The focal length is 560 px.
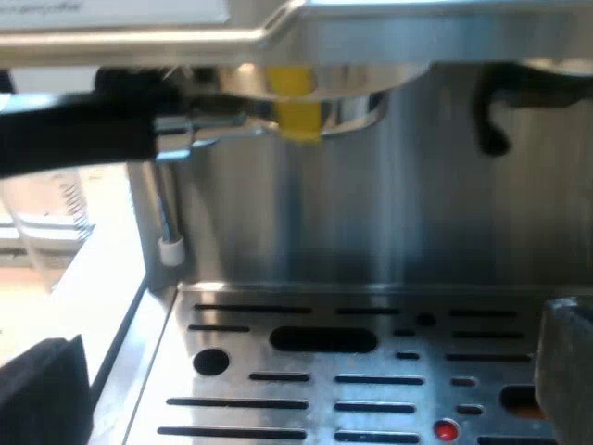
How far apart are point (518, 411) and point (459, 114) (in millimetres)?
139

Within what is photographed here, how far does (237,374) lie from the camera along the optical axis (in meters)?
0.274

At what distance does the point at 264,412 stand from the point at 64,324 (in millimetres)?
130

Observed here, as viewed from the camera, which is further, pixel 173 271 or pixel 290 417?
pixel 173 271

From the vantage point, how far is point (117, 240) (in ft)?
1.230

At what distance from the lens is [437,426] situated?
247 millimetres

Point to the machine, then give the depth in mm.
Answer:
(389,213), 298 mm

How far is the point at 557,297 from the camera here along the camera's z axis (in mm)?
312

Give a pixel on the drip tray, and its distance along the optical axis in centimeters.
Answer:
[352,371], 27.4 centimeters

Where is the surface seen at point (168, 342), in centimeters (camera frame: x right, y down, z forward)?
(-7.1, 5.7, 29.5)

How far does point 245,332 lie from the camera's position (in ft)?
0.981

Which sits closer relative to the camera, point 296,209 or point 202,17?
point 202,17

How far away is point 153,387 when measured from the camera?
27.0cm

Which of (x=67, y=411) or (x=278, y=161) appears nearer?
(x=67, y=411)

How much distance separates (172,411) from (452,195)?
172mm

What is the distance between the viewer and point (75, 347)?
9.3 centimetres

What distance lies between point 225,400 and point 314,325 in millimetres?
63

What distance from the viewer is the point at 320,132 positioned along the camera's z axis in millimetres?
196

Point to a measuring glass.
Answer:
(46, 218)

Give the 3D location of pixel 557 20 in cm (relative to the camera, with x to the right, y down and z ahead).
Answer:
(5.9, -5.0, 13.4)
